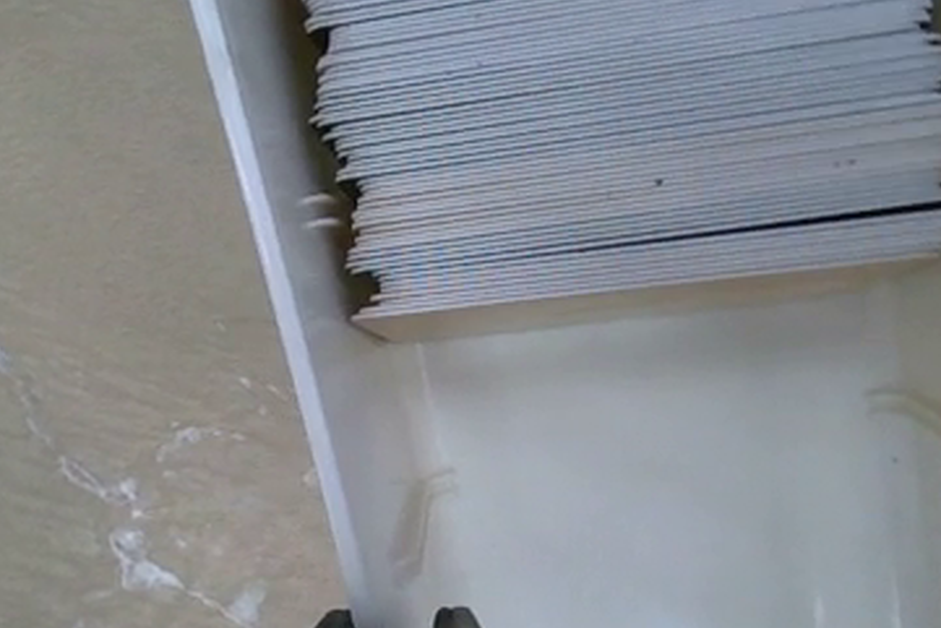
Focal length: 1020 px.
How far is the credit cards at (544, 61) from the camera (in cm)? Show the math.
Real size ≈ 8.4 cm
Endpoints: (319, 88), (932, 15)
Size in pixels = √((932 − 319)² + (88 − 15)²) = 617 px
Distance = focal length × real size / size in pixels = 1020 × 8.4 / 617 = 13.9 cm
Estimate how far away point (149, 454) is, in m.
0.22
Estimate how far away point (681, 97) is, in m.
0.14
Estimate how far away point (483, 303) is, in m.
0.15
